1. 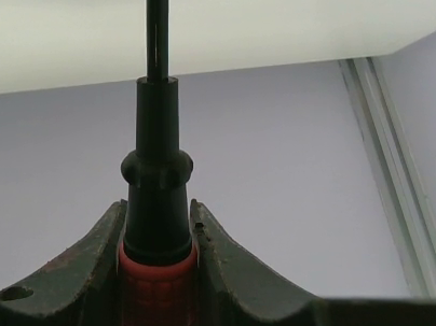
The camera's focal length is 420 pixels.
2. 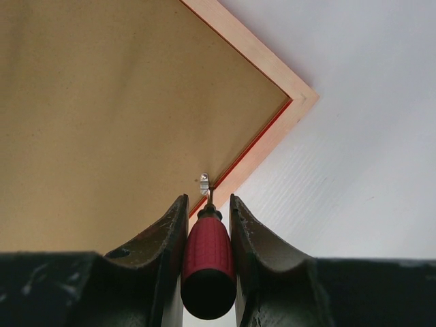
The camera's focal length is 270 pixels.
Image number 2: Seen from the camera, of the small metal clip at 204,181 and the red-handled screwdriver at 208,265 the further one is the small metal clip.
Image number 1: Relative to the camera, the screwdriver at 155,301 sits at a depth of 0.100m.
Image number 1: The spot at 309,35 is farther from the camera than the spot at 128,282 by 0.234m.
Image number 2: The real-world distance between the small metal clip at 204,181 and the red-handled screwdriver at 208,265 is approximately 0.162m.
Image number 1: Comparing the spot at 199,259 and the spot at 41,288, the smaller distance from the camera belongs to the spot at 41,288.
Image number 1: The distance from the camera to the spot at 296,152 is 0.448m.
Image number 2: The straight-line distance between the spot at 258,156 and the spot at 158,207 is 0.110m.
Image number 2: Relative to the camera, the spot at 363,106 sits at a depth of 0.239m.
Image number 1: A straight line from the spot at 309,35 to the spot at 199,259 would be 0.270m long.
